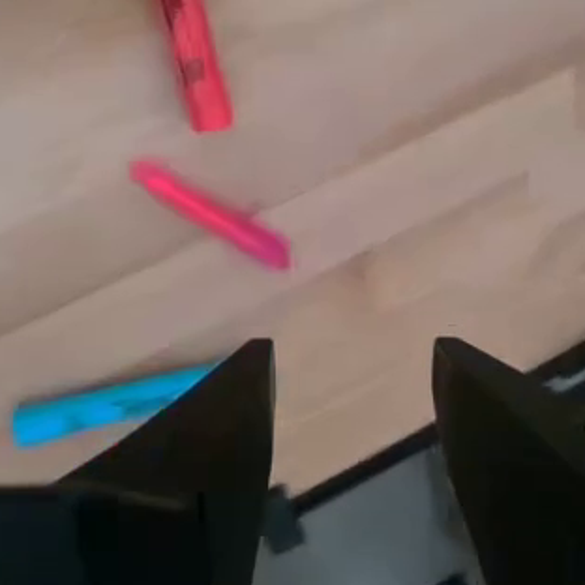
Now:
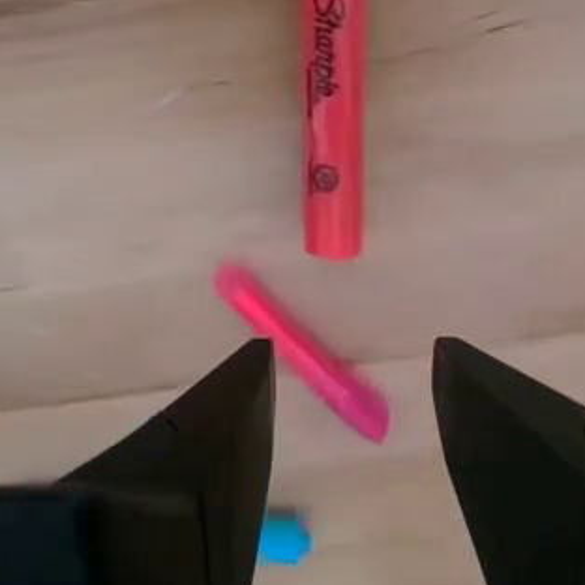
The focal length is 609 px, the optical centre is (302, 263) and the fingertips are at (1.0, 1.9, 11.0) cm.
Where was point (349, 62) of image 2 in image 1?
out of view
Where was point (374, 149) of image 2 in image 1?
[221, 43]
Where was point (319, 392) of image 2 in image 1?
[234, 243]
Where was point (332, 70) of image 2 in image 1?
out of view
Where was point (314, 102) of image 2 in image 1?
[171, 15]
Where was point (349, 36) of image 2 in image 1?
out of view
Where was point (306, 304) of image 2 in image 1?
[205, 175]
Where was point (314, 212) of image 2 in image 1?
[193, 99]
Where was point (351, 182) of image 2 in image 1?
[213, 69]
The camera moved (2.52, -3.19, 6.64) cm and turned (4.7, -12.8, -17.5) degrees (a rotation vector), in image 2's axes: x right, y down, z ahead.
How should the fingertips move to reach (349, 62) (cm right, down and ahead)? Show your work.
In image 1: out of view, so can't triangulate
Depth ≈ 16.3 cm
Right of the camera = (x - centre x) × depth / focal length = (349 - 302) × 16.3 / 609 = 1.3 cm
Down from the camera = (y - centre y) × depth / focal length = (62 - 263) × 16.3 / 609 = -5.4 cm
From the fingertips = (right, down, depth) - fingertips = (1.3, -5.4, 16.3) - (1.0, 1.9, 11.0) = (0.3, -7.3, 5.3) cm
Would closing now pinch that exact spot? no
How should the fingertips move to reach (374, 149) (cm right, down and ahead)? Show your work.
In image 1: (221, 43)
Lens distortion: small
With the camera's turn undone = (221, 43) rotated by (-4.7, 12.8, 17.5) degrees = (417, 103)
Shift in y = 103 - 149 = -46 px
Pixels from centre = 103 - 263 = -160 px
Depth = (focal length × move down - pixels from centre × move ahead) / shift = (609 × (-3.19) - (-160) × 6.64) / (-46) = (-1942.71 - (-1062.4)) / (-46) = -880.31 / (-46) = 19.1 cm
Right of the camera = (x - centre x) × depth / focal length = (374 - 302) × 19.1 / 609 = 2.3 cm
Down from the camera = (y - centre y) × depth / focal length = (149 - 263) × 19.1 / 609 = -3.6 cm
From the fingertips = (right, down, depth) - fingertips = (2.3, -3.6, 19.1) - (1.0, 1.9, 11.0) = (1.3, -5.5, 8.1) cm
Would closing now pinch that exact spot? no
